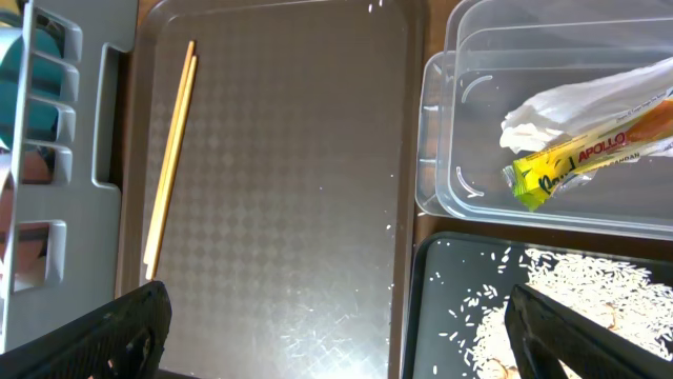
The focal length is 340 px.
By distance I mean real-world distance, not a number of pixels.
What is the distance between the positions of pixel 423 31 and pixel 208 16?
22.3 centimetres

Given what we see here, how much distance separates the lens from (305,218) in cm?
32.3

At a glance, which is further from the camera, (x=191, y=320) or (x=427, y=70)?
(x=191, y=320)

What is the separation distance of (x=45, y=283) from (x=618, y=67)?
523 mm

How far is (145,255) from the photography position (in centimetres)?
36.6

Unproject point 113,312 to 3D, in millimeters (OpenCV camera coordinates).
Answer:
(-48, 27, 74)

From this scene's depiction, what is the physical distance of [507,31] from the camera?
0.923ft

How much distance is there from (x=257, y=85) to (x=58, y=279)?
26.7 cm

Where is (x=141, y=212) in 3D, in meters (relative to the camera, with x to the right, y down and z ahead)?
(-0.210, 0.026, 0.371)

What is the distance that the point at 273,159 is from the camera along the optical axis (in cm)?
33.3

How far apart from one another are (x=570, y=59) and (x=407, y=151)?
14.5 cm

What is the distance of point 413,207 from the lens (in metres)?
0.298

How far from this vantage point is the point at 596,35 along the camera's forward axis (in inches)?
10.37

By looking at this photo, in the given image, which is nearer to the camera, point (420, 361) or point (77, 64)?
point (420, 361)

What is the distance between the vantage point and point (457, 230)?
0.290m

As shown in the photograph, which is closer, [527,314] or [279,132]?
[527,314]

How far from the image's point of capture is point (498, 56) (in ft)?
0.922
